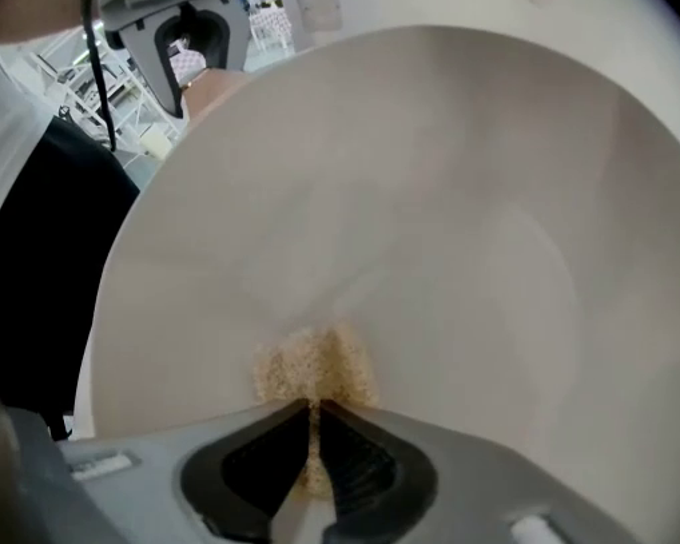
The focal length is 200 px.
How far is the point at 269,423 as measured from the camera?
0.07 metres

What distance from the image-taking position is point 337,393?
0.350 ft

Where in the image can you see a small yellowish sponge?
(311, 369)

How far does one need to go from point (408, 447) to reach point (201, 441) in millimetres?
69

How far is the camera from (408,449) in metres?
0.05

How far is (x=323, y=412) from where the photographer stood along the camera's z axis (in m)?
0.09

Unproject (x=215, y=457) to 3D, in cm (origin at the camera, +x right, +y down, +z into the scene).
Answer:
(-3.5, 5.3, 3.7)

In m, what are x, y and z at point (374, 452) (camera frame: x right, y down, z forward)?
(0.014, 0.061, 0.053)

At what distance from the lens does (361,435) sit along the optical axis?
6.2cm

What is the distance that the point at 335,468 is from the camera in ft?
0.24

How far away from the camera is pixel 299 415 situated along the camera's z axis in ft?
0.27

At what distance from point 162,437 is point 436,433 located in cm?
9.7

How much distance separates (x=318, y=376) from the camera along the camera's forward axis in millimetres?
112
